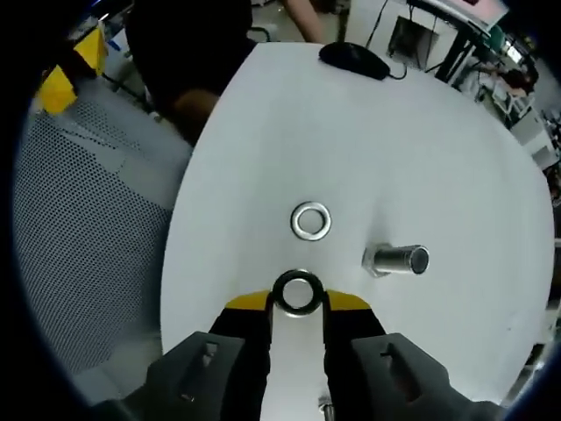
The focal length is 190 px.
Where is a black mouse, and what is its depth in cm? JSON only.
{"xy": [347, 56], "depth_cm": 20.0}
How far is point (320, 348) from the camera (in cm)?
14.0
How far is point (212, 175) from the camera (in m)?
0.183
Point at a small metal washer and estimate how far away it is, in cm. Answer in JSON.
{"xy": [307, 206], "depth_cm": 16.9}
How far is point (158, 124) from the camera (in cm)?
14.7
